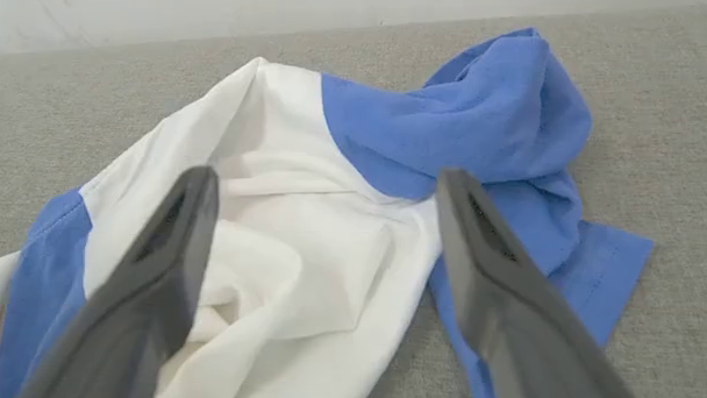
Between point (507, 100) and point (166, 286), the one that lies farther from the camera is point (507, 100).
Between point (265, 304) and point (4, 225), the one that lies farther from the camera is point (4, 225).
Between the garment @ (286, 254) and point (64, 162), the one that lies farther from the camera is point (64, 162).
Between point (156, 64) and point (228, 94), the one that lies farther from the camera is point (156, 64).
The straight-line distance between point (507, 100) and the garment @ (286, 254) is 11 cm.
